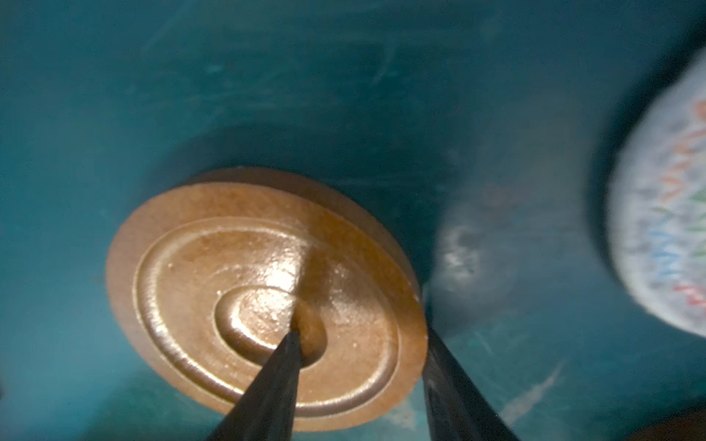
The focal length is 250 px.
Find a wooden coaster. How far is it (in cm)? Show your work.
Pixel: (251, 251)
Opposite edges: (107, 257), (426, 333)
Apparent size = sqrt((426 - 107)**2 + (333 - 257)**2) = 328 px
Real size ~ 10.3 cm
Distance from the camera = focal length * real size / apparent size = 250 * 10.3 / 328 = 7.9 cm
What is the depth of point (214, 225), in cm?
7.0
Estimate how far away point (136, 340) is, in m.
0.093
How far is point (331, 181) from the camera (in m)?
0.073
